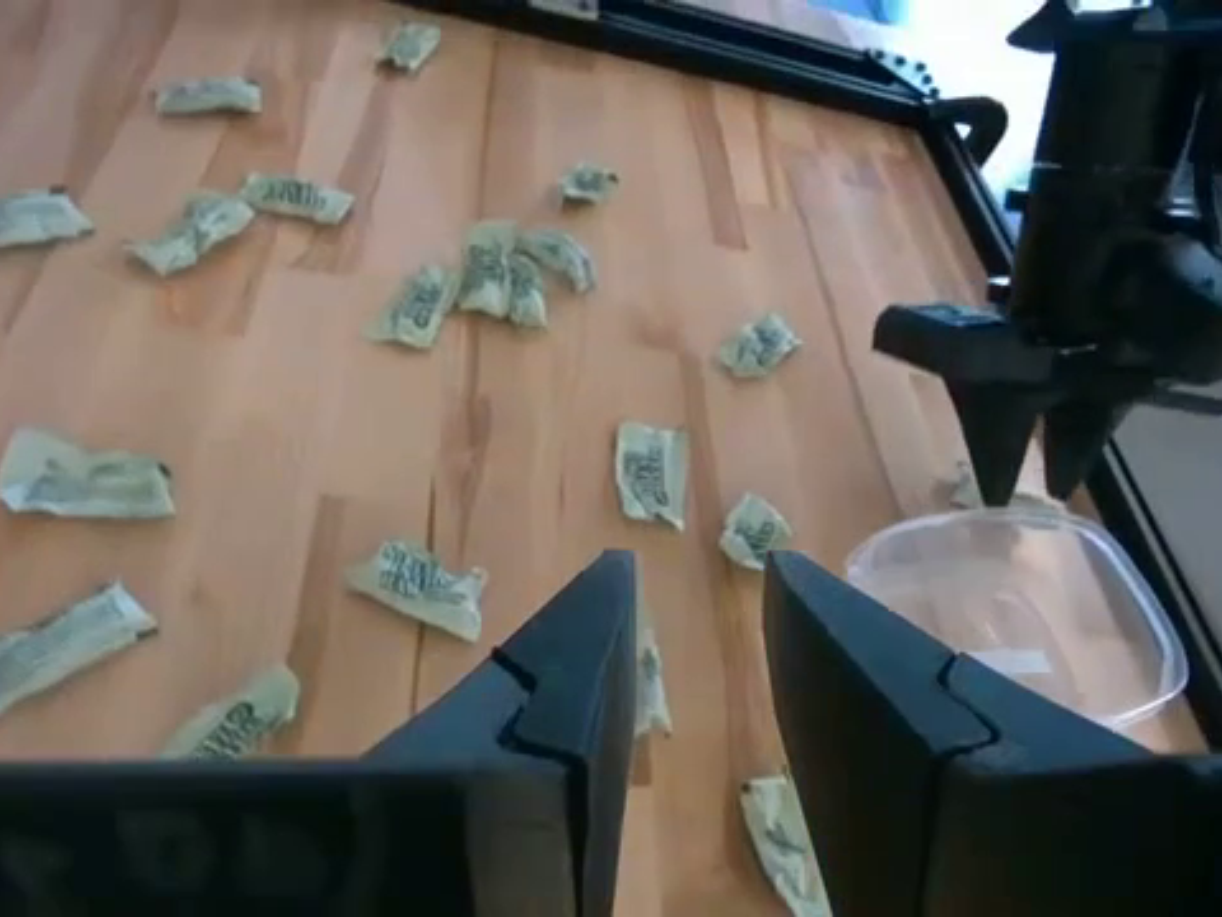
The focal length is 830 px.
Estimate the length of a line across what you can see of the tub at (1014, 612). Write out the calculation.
Actual size ~ 13.1 cm
Edge pixels: (903, 520), (1187, 675)
Size in the image = sqrt((1187 - 903)**2 + (675 - 520)**2) = 324 px
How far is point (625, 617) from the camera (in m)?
0.087
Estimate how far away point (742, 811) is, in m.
0.304
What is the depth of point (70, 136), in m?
0.410
